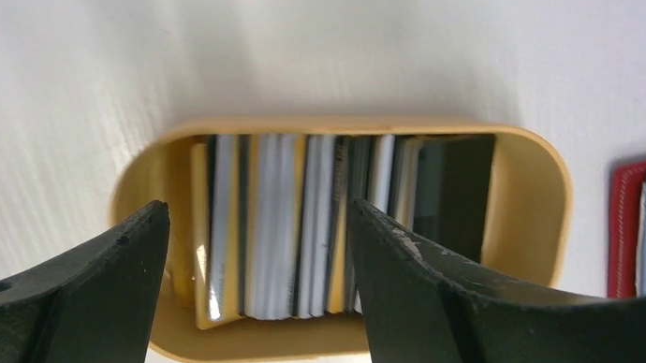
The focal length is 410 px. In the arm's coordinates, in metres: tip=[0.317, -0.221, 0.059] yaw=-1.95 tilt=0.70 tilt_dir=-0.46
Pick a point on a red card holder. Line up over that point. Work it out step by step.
Red card holder: at (629, 174)
Where the gripper would land: (255, 193)
Offset right in the image ≈ 0.196 m
Offset up in the image ≈ -0.003 m
Image right, in the arm's axes = (cos(yaw), sin(yaw)) = (cos(-1.95), sin(-1.95)) = (-0.370, -0.929)
Image up, in the arm's axes = (-sin(yaw), cos(yaw)) = (0.929, -0.370)
Move = offset right × image right + offset up × image up = 0.196 × (-0.370, -0.929) + (-0.003) × (0.929, -0.370) = (-0.075, -0.181) m
New position = tip + move = (0.317, -0.221) + (-0.075, -0.181) = (0.242, -0.402) m
Distance to move = √((-0.075)² + (-0.181)²) = 0.196 m
Lined up to begin with (within 0.02 m)? 0.196 ≥ 0.02, so no
